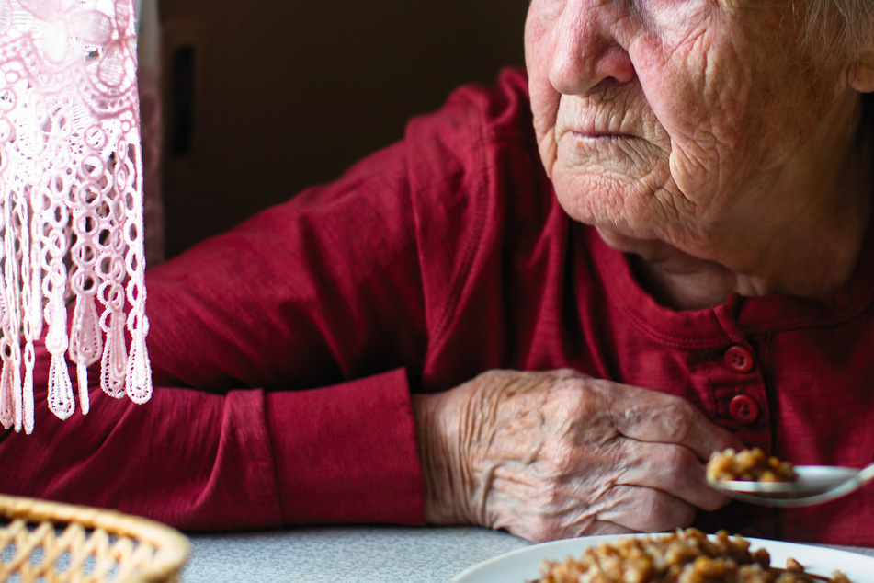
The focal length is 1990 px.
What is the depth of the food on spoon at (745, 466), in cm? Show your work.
Edge pixels: (706, 465), (793, 465)
Physical size parallel to the image plane ≈ 3.2 cm
Apparent size = 793 - 706 = 87 px
Distance = focal length * physical size / apparent size = 1990 * 3.2 / 87 = 73.2 cm
